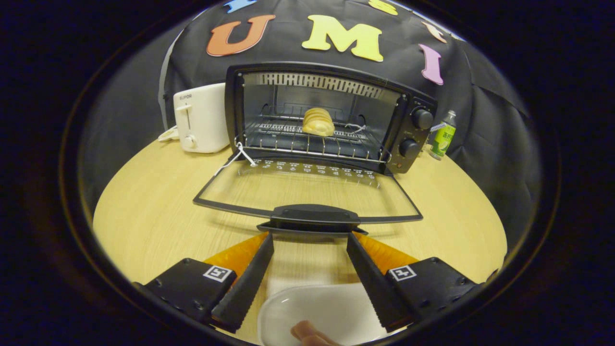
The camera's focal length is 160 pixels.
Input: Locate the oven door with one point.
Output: (307, 192)
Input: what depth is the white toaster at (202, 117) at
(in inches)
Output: roughly 8.1 inches
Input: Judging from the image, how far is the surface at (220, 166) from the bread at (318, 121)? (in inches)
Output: roughly 7.4 inches
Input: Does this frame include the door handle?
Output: yes
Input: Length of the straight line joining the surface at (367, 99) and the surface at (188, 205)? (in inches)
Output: roughly 16.3 inches
